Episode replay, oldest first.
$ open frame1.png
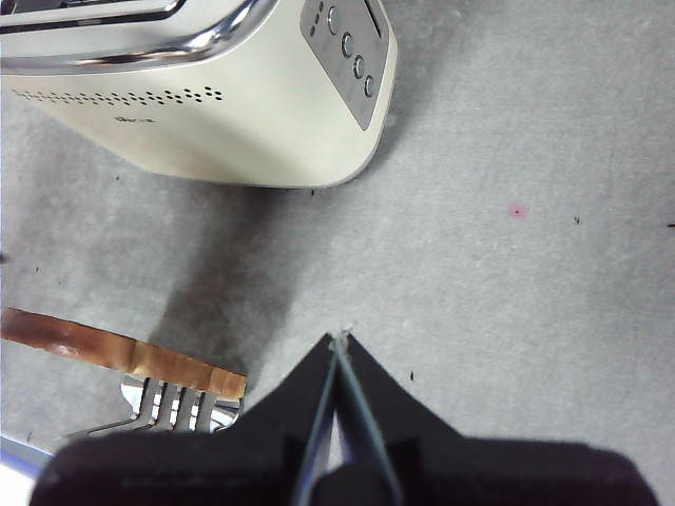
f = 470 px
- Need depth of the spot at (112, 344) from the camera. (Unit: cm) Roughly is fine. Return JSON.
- {"estimate_cm": 25}
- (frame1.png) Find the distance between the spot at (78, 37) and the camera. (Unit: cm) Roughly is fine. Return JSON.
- {"estimate_cm": 24}
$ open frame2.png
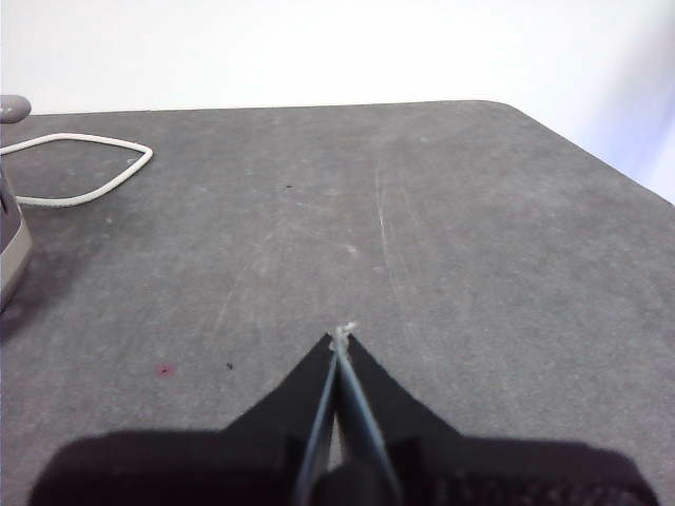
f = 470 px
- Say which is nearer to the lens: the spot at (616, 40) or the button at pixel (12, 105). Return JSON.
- {"estimate": "button at pixel (12, 105)"}
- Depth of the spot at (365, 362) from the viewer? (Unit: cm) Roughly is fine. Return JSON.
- {"estimate_cm": 11}
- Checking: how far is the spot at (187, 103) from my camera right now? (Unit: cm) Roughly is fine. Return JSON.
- {"estimate_cm": 70}
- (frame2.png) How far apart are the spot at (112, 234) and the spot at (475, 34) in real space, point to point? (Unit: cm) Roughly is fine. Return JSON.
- {"estimate_cm": 59}
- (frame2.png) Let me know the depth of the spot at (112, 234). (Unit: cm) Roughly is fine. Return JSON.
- {"estimate_cm": 40}
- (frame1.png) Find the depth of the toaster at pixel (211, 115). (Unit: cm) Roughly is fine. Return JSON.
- {"estimate_cm": 27}
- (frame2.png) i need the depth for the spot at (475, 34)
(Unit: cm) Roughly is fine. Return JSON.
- {"estimate_cm": 72}
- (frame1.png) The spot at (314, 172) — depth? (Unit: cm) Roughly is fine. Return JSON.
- {"estimate_cm": 33}
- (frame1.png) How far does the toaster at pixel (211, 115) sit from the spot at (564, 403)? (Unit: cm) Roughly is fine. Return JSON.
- {"estimate_cm": 27}
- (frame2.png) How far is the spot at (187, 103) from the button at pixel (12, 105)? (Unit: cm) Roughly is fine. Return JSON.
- {"estimate_cm": 45}
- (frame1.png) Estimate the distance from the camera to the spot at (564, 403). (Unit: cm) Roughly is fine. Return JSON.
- {"estimate_cm": 28}
